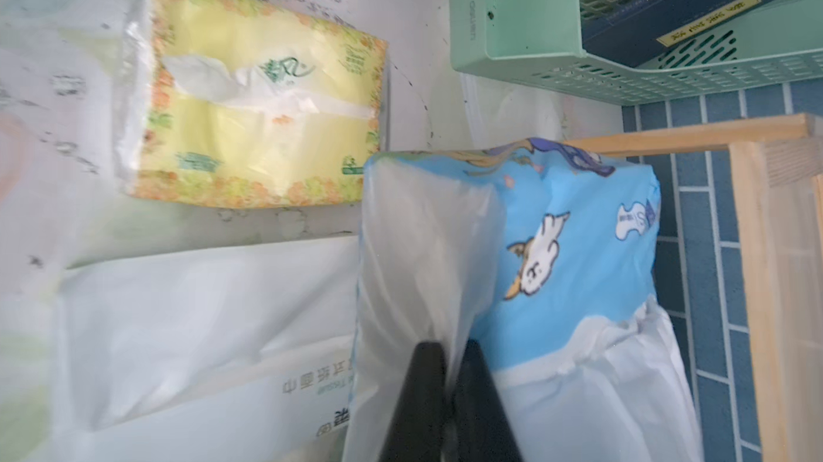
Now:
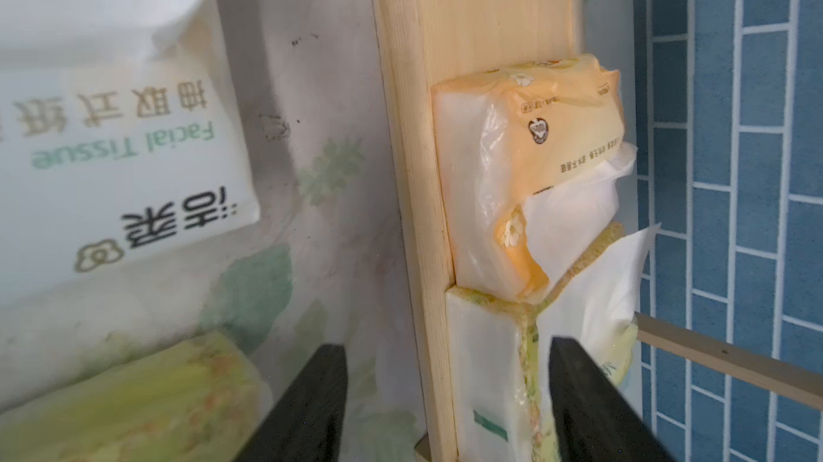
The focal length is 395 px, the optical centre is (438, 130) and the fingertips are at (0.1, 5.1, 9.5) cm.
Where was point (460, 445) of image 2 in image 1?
out of view
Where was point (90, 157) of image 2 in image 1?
[332, 387]
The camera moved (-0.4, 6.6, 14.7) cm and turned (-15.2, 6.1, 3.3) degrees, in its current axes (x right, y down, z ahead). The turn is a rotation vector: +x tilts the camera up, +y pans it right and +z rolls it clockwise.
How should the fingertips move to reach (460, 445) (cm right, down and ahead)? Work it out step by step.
Same point in image 1: out of view, so can't triangulate
Depth by eye ≈ 20.4 cm
Right of the camera ≈ 1.1 cm
Down from the camera ≈ 15.2 cm
From the fingertips = (right, down, depth) - fingertips = (1.1, 15.2, 20.4) - (0.1, 5.1, 9.5) = (1.0, 10.1, 10.9) cm
Between the fingers? no
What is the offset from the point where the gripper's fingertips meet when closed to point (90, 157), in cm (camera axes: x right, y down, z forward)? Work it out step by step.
Same point in image 1: (332, 387)
Lens distortion: small
Corrected for the turn = (332, 387) rotated by (15.2, -6.1, -3.3) degrees = (313, 268)
Shift in x = 313 - 90 = 223 px
Pixels from centre = 313 - 438 = -125 px
Depth = (focal length * move right - pixels from centre * move ahead) / shift = (395 * (-0.4) - (-125) * 14.7) / 223 = (-158 - (-1837.5)) / 223 = 1679.5 / 223 = 7.5 cm
Right of the camera = (x - centre x) * depth / focal length = (90 - 438) * 7.5 / 395 = -6.6 cm
Down from the camera = (y - centre y) * depth / focal length = (157 - 130) * 7.5 / 395 = 0.5 cm
From the fingertips = (right, down, depth) - fingertips = (-6.6, 0.5, 7.5) - (0.1, 5.1, 9.5) = (-6.7, -4.6, -2.0) cm
Between the fingers? no
